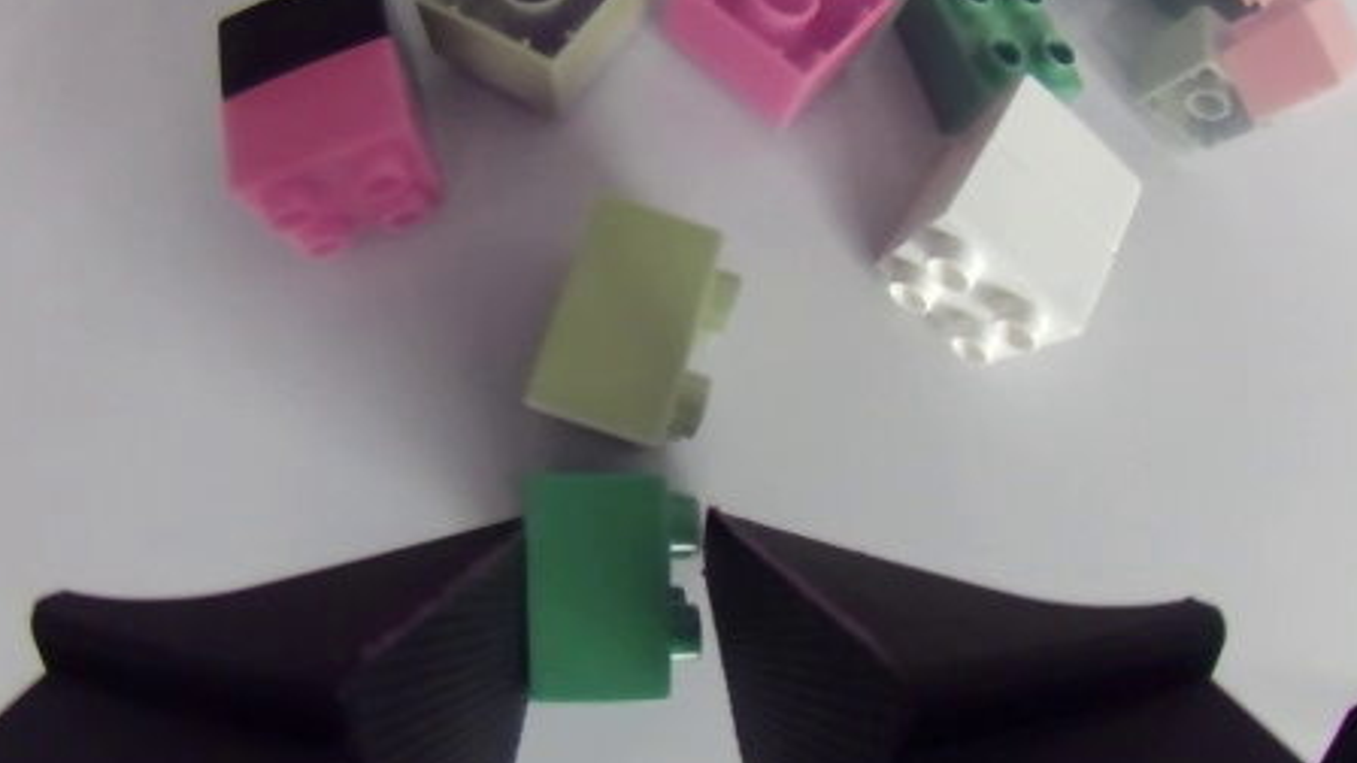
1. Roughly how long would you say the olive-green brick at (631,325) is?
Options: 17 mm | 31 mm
31 mm
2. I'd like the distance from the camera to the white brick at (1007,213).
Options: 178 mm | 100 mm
100 mm
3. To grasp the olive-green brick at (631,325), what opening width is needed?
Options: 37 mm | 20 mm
20 mm
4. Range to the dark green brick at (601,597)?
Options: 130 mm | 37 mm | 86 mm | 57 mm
86 mm
